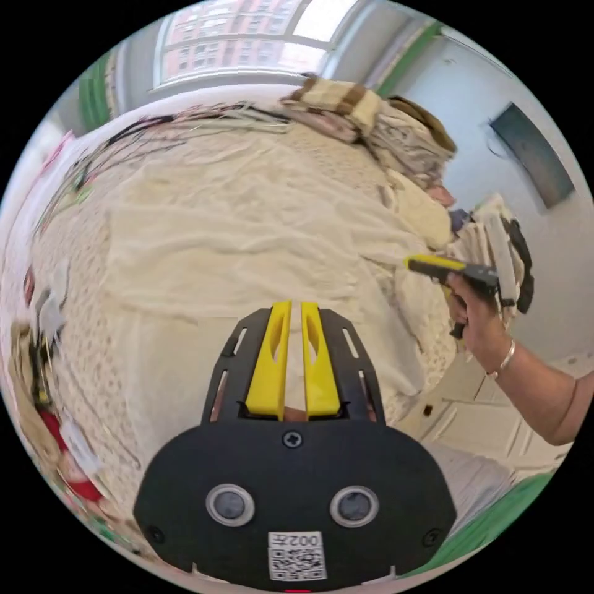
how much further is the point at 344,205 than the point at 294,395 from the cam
It's 16.4 centimeters deeper.
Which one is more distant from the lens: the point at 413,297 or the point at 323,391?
The farther one is the point at 413,297.
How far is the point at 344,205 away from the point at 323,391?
roughly 47.2 centimeters
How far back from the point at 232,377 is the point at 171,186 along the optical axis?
The point at 171,186 is 21.0 centimeters farther back.
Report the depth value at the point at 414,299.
Estimated at 38.4 centimeters.
